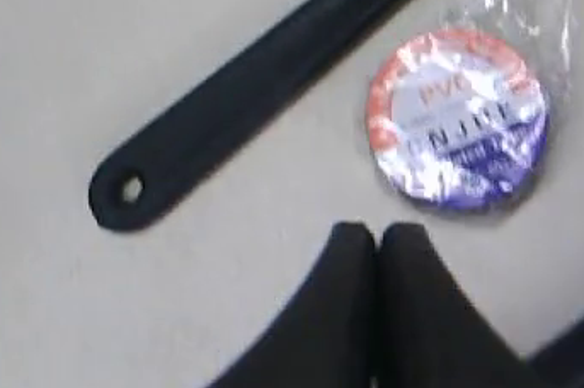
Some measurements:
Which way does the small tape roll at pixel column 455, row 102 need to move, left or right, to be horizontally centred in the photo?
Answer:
left
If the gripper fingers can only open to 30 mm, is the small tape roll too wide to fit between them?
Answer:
yep
